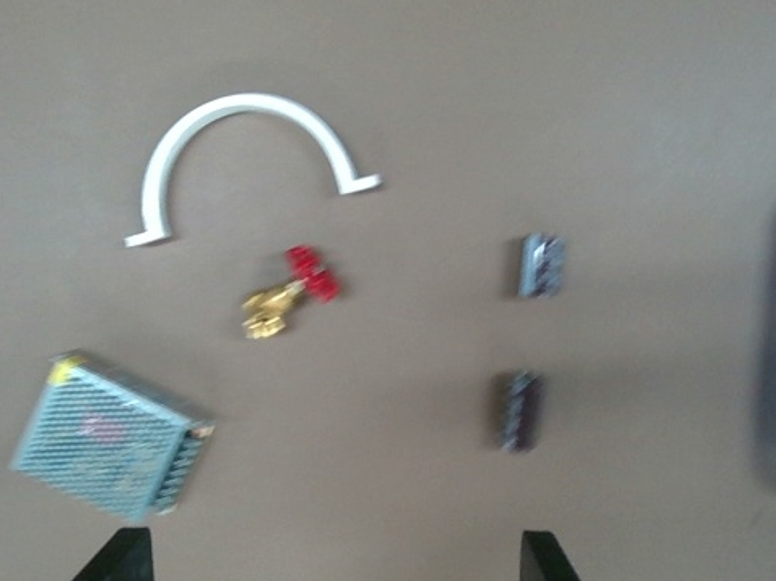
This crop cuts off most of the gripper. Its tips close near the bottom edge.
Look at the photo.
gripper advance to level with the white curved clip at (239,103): 33.6 cm
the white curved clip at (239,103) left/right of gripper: Left
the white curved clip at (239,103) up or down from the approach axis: Up
